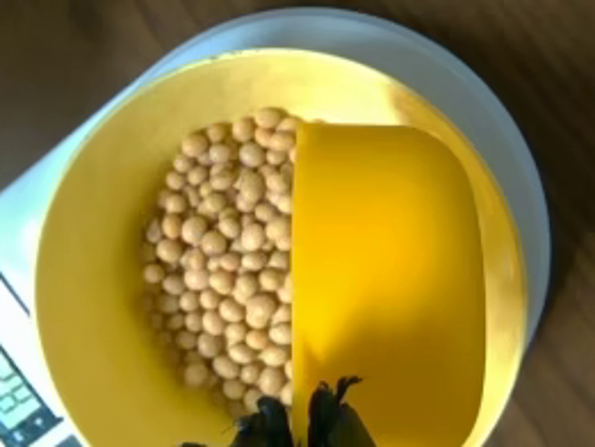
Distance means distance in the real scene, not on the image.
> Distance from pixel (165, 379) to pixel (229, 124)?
7.6 centimetres.
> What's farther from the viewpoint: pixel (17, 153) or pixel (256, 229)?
Pixel (17, 153).
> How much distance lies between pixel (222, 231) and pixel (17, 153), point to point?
10.1 centimetres.
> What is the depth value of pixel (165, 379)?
21.5 centimetres.
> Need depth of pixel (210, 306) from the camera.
21.6 centimetres.
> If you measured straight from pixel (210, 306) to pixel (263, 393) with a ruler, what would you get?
3.0 centimetres.
